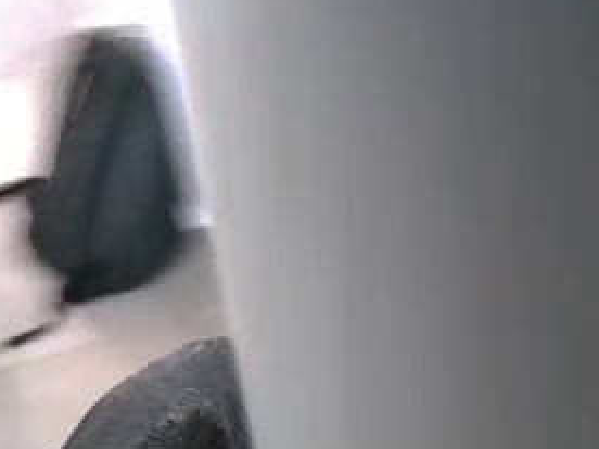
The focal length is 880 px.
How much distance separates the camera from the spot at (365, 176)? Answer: 4.9 centimeters
